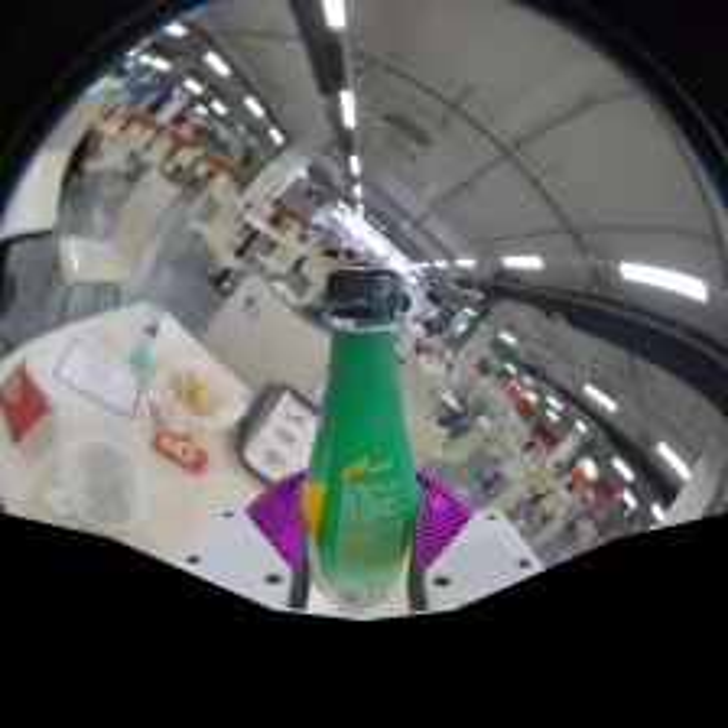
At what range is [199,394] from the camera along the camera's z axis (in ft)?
1.24

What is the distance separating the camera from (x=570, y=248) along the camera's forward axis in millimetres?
3088

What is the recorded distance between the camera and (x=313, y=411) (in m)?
0.66

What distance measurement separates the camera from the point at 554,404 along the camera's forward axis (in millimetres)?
6712

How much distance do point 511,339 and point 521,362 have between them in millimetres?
867

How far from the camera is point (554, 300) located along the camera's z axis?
4027mm

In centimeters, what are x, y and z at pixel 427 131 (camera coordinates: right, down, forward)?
(95.6, -358.4, 320.5)

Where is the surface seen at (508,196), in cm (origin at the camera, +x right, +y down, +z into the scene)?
(216.1, -250.9, 333.8)

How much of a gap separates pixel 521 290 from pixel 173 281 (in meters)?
5.69

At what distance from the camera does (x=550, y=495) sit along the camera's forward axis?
4063mm

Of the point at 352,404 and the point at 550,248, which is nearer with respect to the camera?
the point at 352,404

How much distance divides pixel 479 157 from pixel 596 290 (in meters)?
2.72

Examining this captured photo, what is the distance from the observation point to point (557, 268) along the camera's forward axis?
3.82 meters

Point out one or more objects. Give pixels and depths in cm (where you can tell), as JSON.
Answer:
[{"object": "dark cap", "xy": [362, 297]}, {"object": "clear cup", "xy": [99, 485]}, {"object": "white table", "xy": [131, 440], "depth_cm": 25.7}, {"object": "green bottle", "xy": [362, 440], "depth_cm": 9.3}, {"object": "small bottle", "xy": [144, 342], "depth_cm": 32.3}, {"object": "tray", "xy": [102, 378]}]

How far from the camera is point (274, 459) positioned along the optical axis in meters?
0.45

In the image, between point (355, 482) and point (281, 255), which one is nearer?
point (355, 482)

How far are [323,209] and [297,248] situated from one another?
15.346 ft

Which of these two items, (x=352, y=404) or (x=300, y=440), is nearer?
(x=352, y=404)
